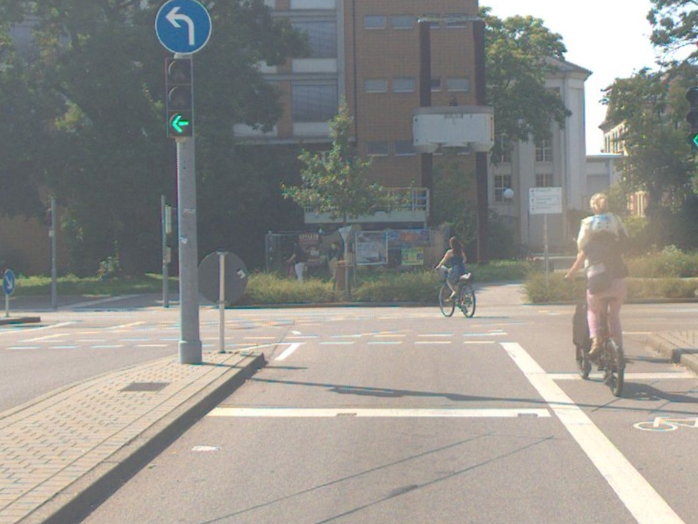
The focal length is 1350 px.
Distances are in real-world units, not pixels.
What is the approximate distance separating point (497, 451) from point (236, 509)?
8.21 ft

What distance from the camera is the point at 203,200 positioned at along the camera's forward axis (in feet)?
177

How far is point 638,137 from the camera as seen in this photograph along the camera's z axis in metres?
76.1

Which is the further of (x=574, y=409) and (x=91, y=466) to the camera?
(x=574, y=409)

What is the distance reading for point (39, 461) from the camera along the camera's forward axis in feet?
27.5

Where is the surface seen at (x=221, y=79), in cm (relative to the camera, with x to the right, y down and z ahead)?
(-520, -708, 5535)

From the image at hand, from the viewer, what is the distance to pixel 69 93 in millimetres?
52533

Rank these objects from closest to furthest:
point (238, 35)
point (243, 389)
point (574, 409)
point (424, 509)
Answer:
point (424, 509), point (574, 409), point (243, 389), point (238, 35)

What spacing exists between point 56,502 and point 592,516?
2826 millimetres

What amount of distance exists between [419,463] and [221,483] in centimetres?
148

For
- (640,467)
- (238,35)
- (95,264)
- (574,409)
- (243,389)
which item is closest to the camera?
(640,467)

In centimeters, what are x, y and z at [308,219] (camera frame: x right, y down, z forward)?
(-156, -162, 5316)

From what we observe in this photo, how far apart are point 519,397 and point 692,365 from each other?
3246 millimetres

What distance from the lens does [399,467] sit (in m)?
8.77

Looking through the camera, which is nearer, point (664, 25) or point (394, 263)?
point (394, 263)

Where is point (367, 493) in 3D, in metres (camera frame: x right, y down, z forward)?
(0.11, 1.29, 7.96)

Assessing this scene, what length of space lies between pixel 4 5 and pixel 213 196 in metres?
10.4

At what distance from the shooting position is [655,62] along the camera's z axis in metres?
71.7

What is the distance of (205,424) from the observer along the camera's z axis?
1070cm

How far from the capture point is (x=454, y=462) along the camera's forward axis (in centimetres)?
900

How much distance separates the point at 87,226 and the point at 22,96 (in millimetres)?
14464

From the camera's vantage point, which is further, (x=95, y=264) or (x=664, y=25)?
(x=664, y=25)

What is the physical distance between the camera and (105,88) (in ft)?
171
